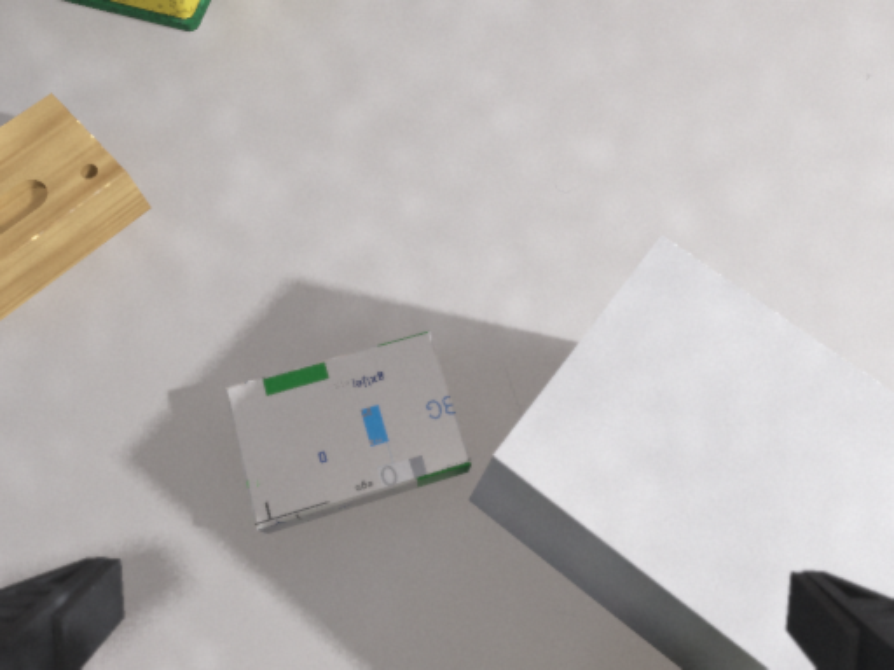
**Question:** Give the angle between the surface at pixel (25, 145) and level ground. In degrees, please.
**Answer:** 0 degrees.

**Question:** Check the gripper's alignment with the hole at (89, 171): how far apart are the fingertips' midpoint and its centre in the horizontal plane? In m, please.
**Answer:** 0.164 meters.

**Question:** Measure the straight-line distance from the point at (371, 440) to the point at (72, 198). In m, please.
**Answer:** 0.118 meters.

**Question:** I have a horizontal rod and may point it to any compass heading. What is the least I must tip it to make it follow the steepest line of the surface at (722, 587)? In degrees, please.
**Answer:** 0 degrees.

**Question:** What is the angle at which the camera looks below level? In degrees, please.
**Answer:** 71 degrees.

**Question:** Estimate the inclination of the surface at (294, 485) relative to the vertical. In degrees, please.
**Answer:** 90 degrees.

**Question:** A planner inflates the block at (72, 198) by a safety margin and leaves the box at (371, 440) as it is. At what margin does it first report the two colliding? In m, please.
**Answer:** 0.072 meters.

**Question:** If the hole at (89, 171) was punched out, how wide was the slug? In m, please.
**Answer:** 0.005 meters.

